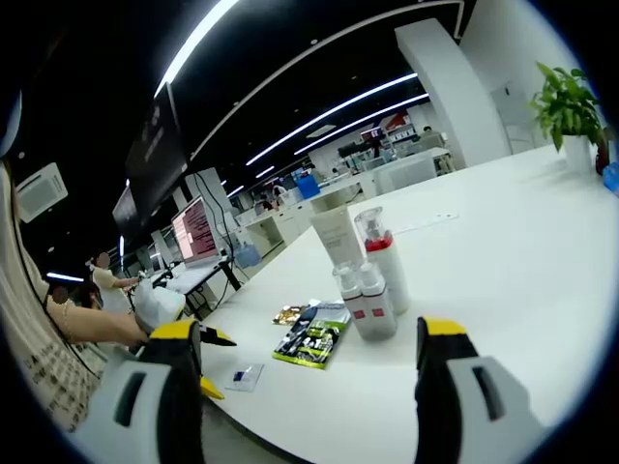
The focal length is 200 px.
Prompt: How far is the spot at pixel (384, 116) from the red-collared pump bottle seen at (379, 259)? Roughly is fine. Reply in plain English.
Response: The real-world distance between the spot at pixel (384, 116) and the red-collared pump bottle seen at (379, 259) is approximately 586cm.

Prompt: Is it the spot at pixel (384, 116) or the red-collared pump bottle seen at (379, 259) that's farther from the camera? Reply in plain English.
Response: Given the spot at pixel (384, 116) and the red-collared pump bottle seen at (379, 259), the farther one from the lens is the spot at pixel (384, 116).

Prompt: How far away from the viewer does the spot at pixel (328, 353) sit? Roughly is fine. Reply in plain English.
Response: Judging by eye, the spot at pixel (328, 353) is 26cm from the camera.

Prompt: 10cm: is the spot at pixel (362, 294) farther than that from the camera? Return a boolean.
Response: True

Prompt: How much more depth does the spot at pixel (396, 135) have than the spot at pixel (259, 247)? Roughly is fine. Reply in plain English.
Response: Behind the spot at pixel (259, 247), at a greater camera distance, sits the spot at pixel (396, 135), by 76cm.

